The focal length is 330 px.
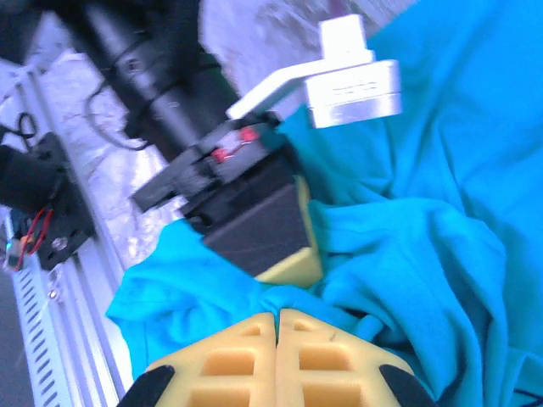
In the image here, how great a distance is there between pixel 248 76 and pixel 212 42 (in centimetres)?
8.5

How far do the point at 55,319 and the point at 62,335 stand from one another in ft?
0.069

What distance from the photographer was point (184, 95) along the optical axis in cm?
15.7

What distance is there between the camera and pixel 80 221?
1.118 ft

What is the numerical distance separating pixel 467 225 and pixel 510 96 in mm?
104

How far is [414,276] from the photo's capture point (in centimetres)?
14.7

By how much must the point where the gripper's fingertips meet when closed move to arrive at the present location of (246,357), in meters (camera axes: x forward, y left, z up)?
(-0.022, 0.007, 0.002)

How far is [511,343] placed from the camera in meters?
0.156

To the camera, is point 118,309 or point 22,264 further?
point 22,264

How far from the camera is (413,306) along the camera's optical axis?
0.470 ft

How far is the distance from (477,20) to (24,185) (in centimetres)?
42.9

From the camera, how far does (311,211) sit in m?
0.190

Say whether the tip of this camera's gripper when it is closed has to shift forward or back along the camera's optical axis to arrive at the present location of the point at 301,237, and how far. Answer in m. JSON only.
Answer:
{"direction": "forward", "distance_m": 0.072}

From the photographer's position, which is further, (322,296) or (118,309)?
(118,309)

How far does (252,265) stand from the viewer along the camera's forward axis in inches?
6.83

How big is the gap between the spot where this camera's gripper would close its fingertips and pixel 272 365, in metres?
0.030

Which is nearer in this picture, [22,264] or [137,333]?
[137,333]

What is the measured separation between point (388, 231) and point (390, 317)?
1.59 inches

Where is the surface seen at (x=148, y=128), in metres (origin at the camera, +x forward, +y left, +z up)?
(0.166, 0.062, 0.038)

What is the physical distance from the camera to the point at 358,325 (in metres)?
0.154

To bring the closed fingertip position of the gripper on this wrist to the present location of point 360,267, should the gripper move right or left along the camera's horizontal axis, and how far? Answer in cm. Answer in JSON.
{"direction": "right", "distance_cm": 4.1}

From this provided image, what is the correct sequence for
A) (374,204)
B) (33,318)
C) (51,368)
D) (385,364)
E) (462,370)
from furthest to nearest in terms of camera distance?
(33,318), (51,368), (374,204), (462,370), (385,364)

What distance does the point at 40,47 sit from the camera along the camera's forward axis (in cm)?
54.6

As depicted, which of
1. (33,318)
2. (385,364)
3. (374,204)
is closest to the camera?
(385,364)

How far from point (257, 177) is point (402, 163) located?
104mm

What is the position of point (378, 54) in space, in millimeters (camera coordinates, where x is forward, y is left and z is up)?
(260, -84, 118)

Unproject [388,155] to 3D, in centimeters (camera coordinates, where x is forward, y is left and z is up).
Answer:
(21.9, -7.7, 3.2)
